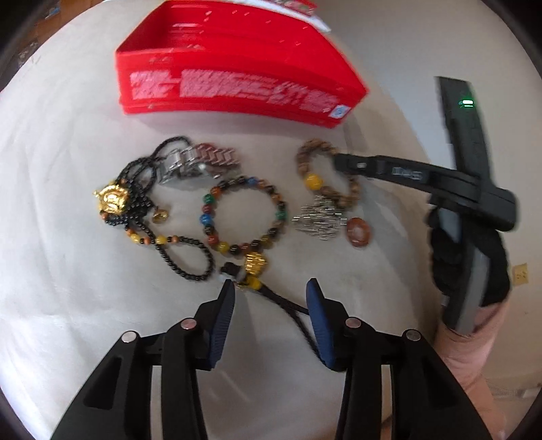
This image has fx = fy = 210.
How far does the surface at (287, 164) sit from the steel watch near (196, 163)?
3.3 in
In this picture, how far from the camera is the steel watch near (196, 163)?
5.3 in
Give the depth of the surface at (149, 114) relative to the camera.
5.7 in
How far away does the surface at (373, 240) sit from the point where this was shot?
7.9 in
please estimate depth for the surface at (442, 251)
5.1 in
